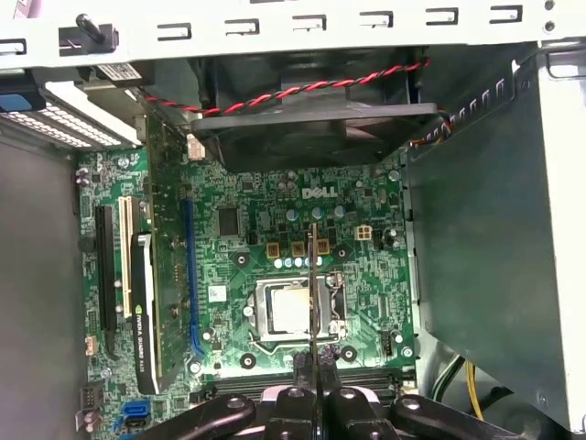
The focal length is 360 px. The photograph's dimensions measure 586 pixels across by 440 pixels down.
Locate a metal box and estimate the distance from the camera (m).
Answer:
(485, 229), 0.179 m

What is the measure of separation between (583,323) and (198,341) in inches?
8.72

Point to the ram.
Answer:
(314, 274)

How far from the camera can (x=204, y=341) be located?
0.884 feet

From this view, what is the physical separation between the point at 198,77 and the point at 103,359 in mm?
230

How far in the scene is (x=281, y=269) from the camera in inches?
10.64

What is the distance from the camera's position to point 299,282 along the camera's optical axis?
0.874 ft

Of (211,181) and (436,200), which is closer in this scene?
(436,200)

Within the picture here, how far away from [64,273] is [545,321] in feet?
0.94

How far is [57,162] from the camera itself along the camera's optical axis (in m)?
0.26

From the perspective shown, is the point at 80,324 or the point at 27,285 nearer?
the point at 27,285

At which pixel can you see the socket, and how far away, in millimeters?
(294, 312), 265 millimeters

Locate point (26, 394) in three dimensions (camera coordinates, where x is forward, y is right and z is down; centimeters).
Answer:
(21.3, -15.8, 10.1)

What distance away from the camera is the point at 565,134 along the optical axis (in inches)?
5.25

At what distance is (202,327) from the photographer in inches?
10.60

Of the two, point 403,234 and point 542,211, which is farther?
point 403,234

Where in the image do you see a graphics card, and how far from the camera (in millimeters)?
(156,274), 200 millimeters

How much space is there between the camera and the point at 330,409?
0.10m

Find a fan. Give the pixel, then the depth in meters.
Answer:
[312,119], 0.131 meters

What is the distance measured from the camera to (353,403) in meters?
0.10

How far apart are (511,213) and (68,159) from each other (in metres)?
0.29

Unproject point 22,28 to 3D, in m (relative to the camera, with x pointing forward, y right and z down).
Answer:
(0.117, -0.088, -0.064)
